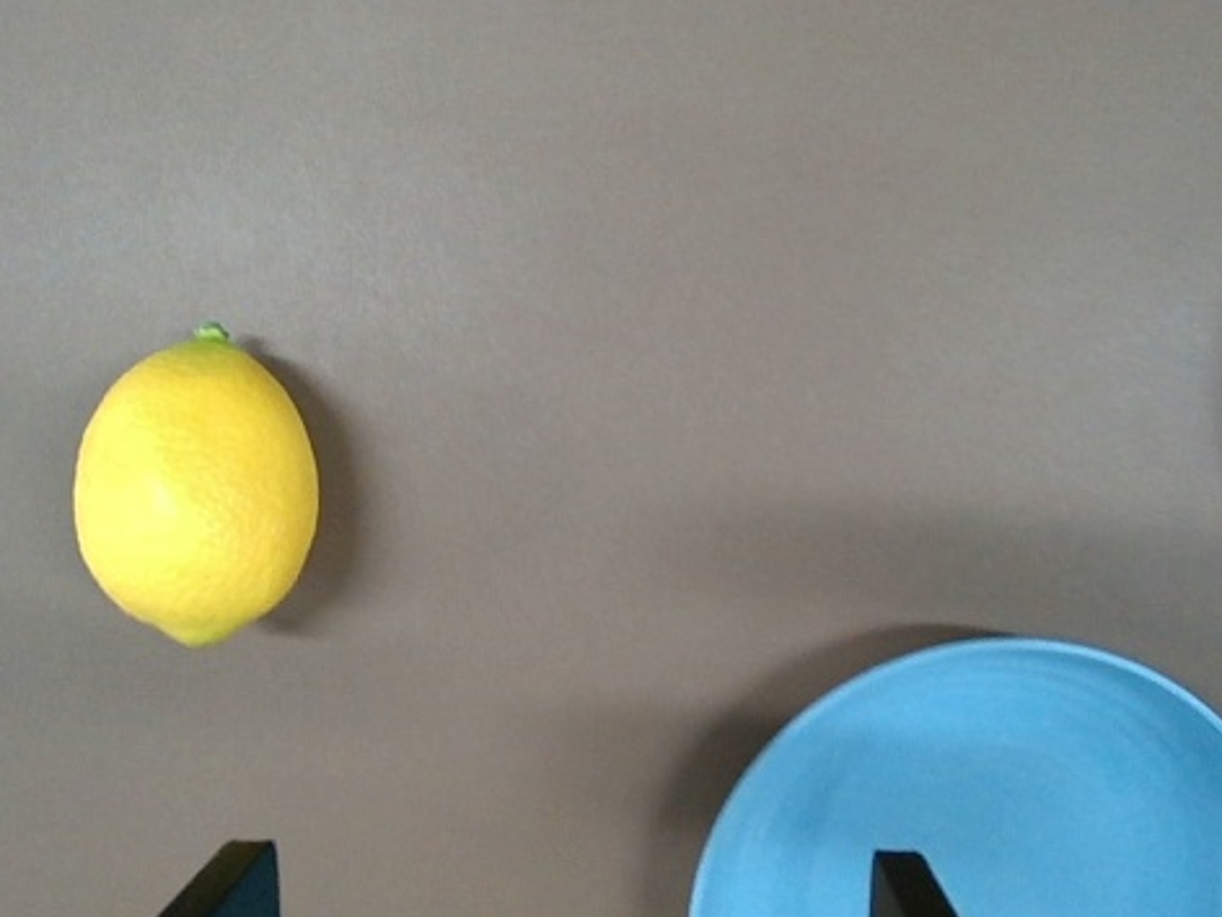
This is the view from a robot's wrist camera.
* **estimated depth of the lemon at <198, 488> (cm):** 25
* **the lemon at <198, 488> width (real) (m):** 0.06
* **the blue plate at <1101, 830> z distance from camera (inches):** 13
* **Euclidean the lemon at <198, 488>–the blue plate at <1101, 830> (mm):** 298
